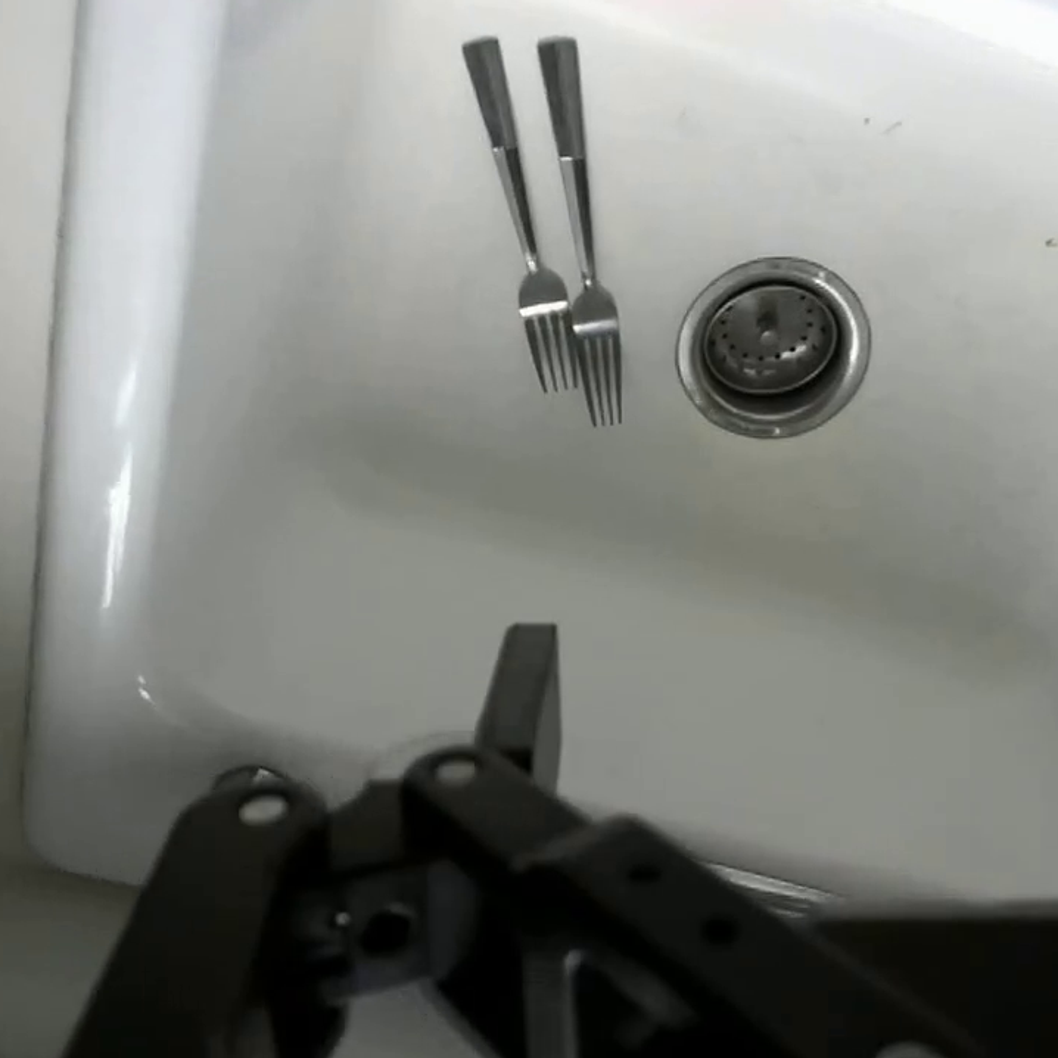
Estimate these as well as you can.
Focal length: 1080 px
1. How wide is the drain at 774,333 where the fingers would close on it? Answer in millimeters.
112
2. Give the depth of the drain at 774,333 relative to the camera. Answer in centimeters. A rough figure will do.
64
